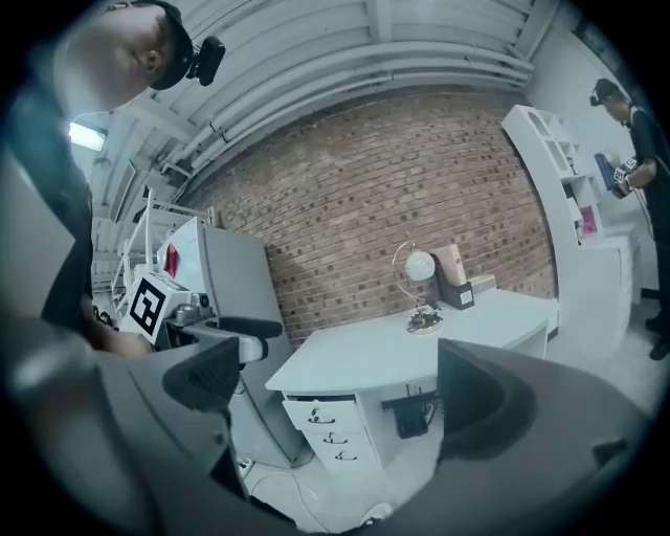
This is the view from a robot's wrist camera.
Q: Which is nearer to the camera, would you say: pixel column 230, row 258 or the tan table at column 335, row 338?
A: not visible
Q: how far apart pixel column 370, row 248 and pixel column 370, row 208
Measure in mm. Just the number.
A: 265
Q: Quick check: how far is the lamp at column 420, row 265 from pixel column 299, row 276? Measure in mm. Just the number.
A: 781
